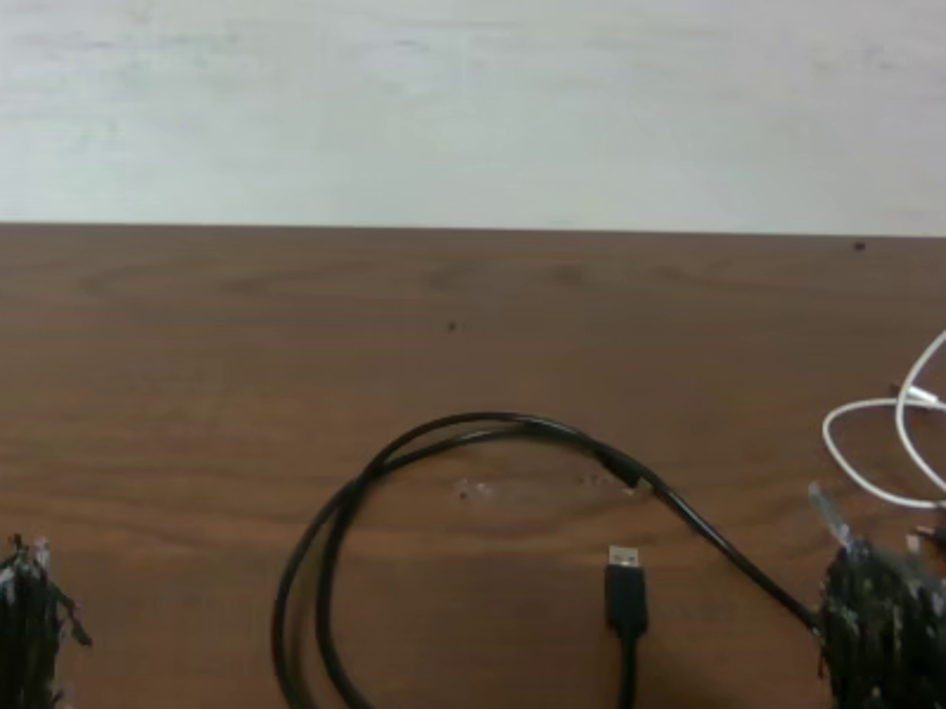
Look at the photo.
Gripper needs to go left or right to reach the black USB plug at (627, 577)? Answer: right
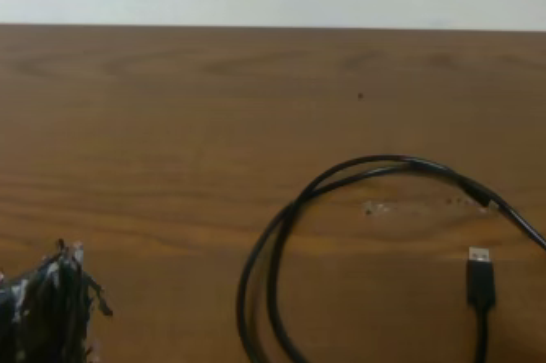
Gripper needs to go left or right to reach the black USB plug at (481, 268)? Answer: right
